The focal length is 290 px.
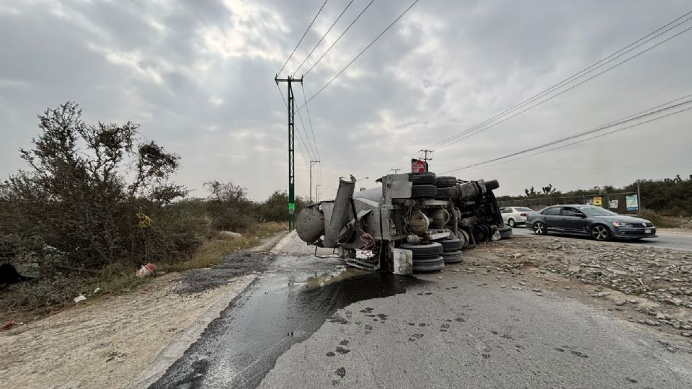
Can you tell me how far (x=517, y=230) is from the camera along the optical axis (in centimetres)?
1591

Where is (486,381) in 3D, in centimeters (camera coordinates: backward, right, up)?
(-230, 111, -148)

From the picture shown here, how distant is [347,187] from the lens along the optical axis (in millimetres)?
6258

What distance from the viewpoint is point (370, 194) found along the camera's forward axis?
7.04 m

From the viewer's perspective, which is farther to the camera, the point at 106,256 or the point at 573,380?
the point at 106,256

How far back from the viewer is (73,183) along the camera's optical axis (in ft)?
20.6

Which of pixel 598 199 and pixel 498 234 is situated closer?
pixel 498 234

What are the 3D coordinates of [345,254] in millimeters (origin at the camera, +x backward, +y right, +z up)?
(-7410, -9, -1534)

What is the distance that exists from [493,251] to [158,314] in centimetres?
805

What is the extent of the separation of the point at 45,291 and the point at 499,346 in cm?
676

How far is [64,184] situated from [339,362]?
710 centimetres

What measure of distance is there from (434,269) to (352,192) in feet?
7.62

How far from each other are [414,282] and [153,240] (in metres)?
6.59

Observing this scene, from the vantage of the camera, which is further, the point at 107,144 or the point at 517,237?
the point at 517,237

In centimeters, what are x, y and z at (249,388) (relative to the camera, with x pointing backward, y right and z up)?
(-224, -74, -150)

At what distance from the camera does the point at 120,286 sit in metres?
5.33

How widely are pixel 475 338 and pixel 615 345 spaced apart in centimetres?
130

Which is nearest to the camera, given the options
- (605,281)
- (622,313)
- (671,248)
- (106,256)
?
(622,313)

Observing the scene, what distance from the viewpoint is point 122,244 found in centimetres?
701

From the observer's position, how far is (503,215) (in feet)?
63.8

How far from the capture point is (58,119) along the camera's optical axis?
620 cm

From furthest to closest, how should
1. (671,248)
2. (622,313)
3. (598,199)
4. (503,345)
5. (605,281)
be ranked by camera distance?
(598,199)
(671,248)
(605,281)
(622,313)
(503,345)

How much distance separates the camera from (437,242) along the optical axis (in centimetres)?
678
